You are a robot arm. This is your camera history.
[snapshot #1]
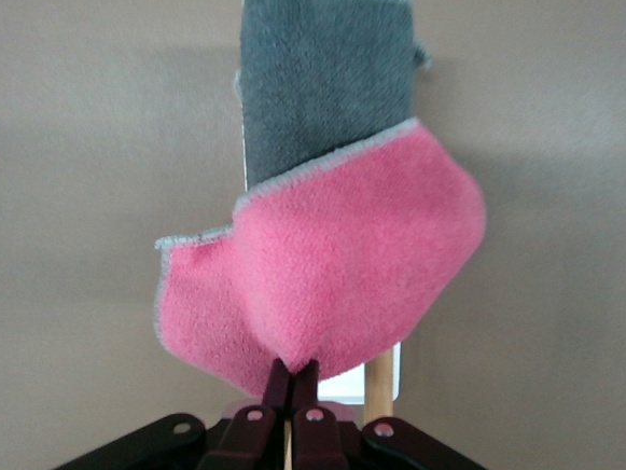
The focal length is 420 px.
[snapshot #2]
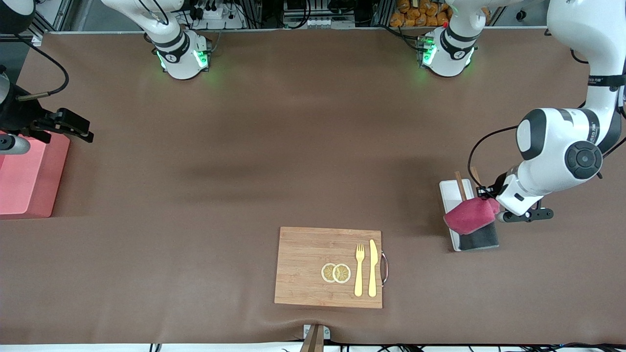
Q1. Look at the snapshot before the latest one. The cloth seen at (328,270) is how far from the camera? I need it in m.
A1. 0.159 meters

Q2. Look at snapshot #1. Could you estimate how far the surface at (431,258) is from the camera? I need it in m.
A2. 0.175 meters

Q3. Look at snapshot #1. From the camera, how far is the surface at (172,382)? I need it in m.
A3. 0.317 meters

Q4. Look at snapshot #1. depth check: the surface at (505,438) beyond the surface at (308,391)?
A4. yep

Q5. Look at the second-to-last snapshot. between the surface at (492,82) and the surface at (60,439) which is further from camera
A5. the surface at (60,439)

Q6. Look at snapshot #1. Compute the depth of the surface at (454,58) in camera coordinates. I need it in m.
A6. 0.264 meters

